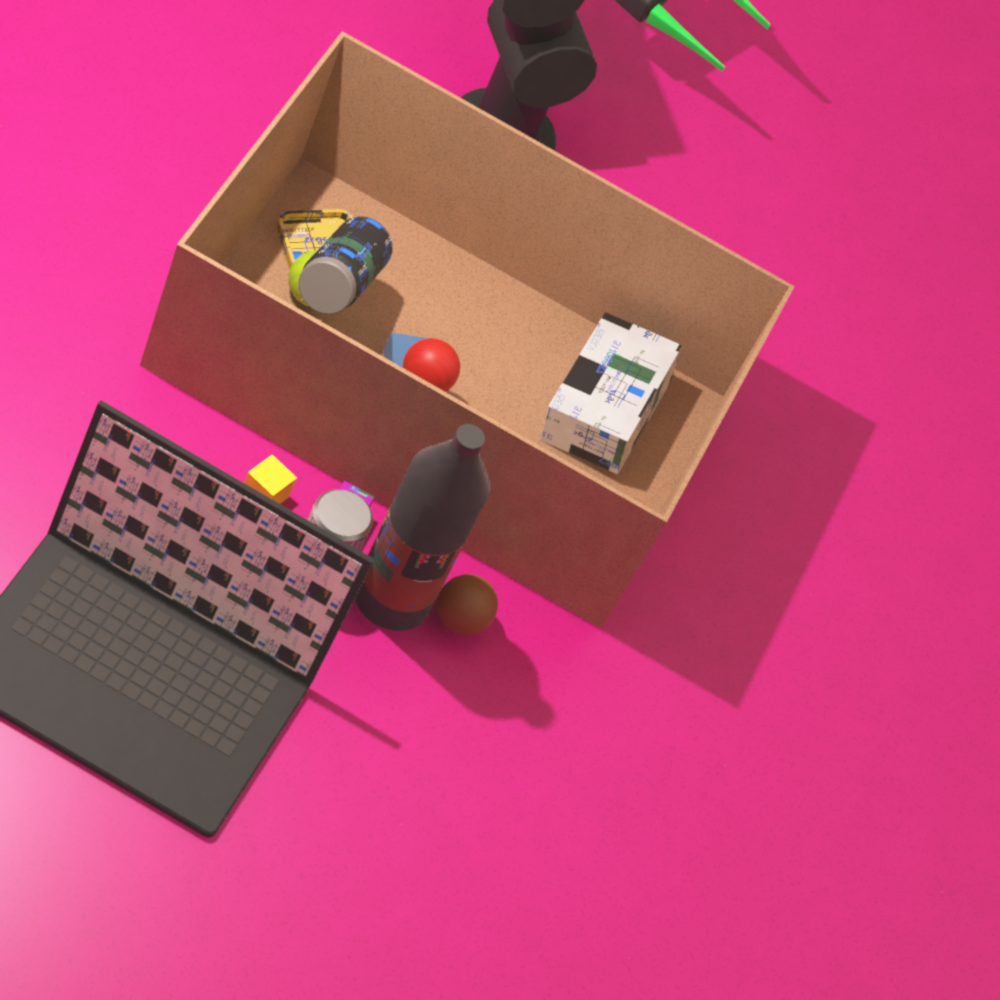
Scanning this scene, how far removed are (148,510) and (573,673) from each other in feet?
1.691

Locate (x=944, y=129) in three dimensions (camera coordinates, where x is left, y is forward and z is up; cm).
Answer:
(-60.0, 374.8, 50.0)

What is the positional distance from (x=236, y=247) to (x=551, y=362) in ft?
1.303

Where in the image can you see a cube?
[271, 479]

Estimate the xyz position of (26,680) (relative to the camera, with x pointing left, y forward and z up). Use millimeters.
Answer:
(487, 2857, -186)

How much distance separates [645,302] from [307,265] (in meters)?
0.442

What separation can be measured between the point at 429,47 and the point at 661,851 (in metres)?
1.146

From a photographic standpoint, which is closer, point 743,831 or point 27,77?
point 743,831

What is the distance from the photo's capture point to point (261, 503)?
2833 mm

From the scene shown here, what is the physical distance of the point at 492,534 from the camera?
3.083 metres

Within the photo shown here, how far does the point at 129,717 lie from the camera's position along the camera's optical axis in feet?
9.407

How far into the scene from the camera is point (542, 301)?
3363mm

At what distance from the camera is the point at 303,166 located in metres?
3.373

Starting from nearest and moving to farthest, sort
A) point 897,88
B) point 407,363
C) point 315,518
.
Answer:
1. point 315,518
2. point 407,363
3. point 897,88

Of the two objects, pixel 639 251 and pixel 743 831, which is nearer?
pixel 743 831

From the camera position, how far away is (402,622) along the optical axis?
119.07 inches

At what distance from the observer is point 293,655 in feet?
9.627

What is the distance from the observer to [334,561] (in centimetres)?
284.1

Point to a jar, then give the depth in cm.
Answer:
(345, 265), 309.2 cm
